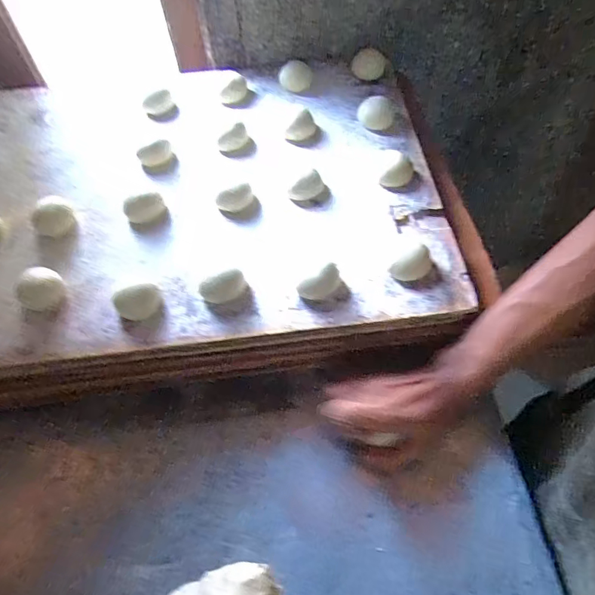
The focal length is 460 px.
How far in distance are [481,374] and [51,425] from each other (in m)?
0.433

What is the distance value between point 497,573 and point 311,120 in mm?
515

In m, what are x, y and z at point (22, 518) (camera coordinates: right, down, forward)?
(-0.263, 0.211, 0.442)

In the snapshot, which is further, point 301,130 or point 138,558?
point 301,130

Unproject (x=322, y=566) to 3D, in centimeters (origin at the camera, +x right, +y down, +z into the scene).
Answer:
(2.2, 23.0, 39.4)

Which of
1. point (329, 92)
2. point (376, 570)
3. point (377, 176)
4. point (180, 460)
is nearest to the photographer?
point (376, 570)

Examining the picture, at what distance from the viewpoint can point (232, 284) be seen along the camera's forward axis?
44.9 centimetres

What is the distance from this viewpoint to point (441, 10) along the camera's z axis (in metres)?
0.638

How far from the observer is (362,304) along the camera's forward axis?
0.442 metres

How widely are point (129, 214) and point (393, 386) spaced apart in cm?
34.0

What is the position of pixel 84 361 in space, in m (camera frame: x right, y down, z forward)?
(-0.205, 0.062, 0.444)

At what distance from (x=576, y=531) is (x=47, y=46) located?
3.036ft

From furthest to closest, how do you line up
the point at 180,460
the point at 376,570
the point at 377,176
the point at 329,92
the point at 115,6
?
1. the point at 115,6
2. the point at 329,92
3. the point at 377,176
4. the point at 180,460
5. the point at 376,570

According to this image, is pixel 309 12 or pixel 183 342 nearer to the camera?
pixel 183 342

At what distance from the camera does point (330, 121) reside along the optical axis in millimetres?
590

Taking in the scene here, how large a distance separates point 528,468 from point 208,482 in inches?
12.07

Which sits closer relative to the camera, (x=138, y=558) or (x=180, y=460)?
(x=138, y=558)

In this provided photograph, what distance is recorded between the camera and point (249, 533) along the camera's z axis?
0.411 m

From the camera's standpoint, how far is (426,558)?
1.297ft

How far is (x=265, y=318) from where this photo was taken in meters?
0.443

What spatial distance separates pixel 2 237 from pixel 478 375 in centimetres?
51.9

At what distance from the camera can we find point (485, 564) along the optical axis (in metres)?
0.389

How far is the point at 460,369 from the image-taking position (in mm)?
424
